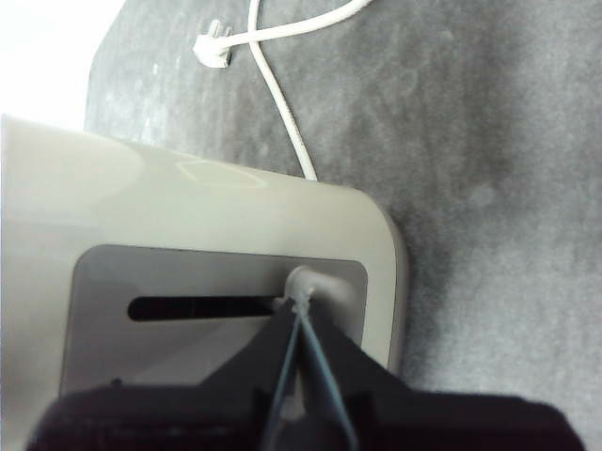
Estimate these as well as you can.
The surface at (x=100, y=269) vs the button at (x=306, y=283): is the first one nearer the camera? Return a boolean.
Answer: true
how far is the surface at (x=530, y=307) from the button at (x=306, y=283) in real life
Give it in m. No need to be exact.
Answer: Roughly 0.09 m.
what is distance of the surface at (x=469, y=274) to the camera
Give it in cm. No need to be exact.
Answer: 19 cm, roughly.
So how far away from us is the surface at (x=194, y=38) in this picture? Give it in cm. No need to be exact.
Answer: About 46 cm from the camera.
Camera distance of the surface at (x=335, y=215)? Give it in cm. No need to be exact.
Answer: Estimated at 17 cm.
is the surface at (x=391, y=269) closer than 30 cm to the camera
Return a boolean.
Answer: true
